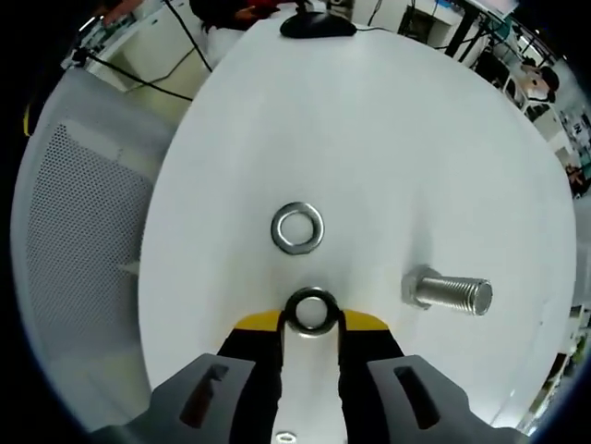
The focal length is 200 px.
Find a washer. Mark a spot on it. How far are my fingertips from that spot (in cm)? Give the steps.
Where the fingertips would meet: at (308, 316), depth ≈ 12.5 cm
Washer: at (292, 208), depth ≈ 13.0 cm
Forward = object depth - fingertip depth = 13.0 - 12.5 = 0.5 cm
Right of the fingertips ≈ -1.1 cm
Down from the fingertips ≈ -7.4 cm
Total distance = √(forward² + right² + down²) = √(0.5² + (-1.1)² + (-7.4)²) = 7.5 cm
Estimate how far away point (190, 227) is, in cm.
12.9
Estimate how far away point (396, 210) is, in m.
0.129
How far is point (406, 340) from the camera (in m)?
0.113
